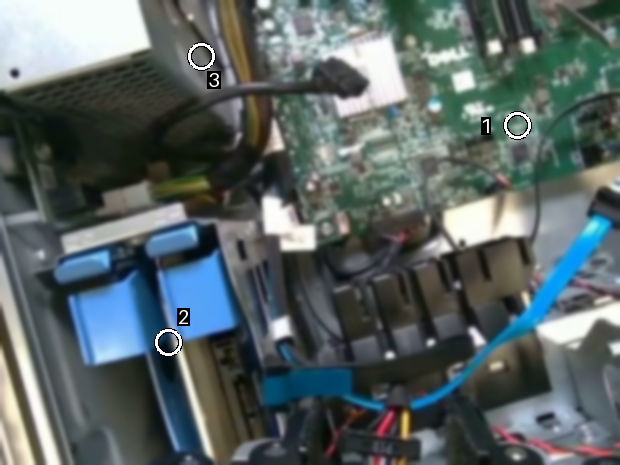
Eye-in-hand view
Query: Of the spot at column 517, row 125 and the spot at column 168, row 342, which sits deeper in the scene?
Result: The spot at column 517, row 125
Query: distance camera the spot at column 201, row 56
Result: Around 25.7cm
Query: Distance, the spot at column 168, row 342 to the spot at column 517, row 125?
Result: Around 24.3cm
